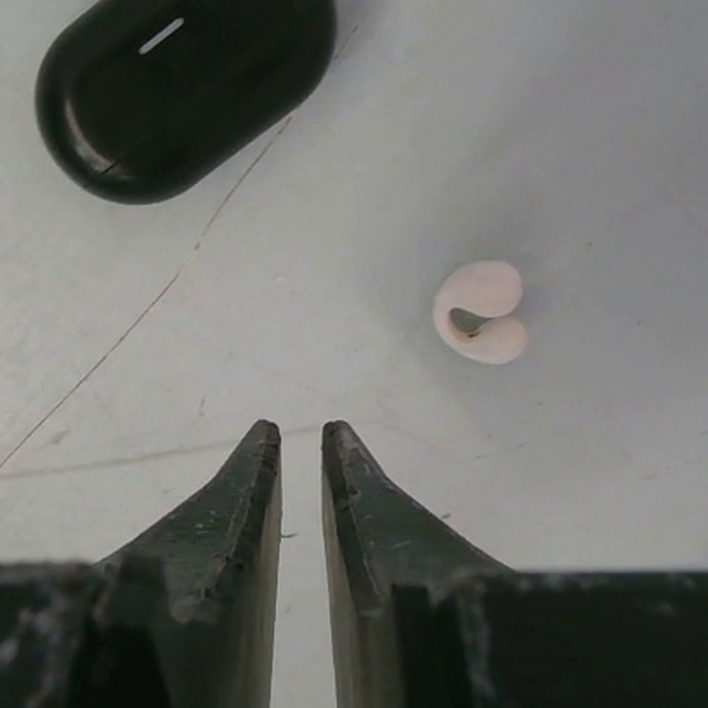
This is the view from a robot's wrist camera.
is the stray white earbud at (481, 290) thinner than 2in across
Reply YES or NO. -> YES.
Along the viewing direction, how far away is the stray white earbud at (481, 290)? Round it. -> I'd say 19cm.
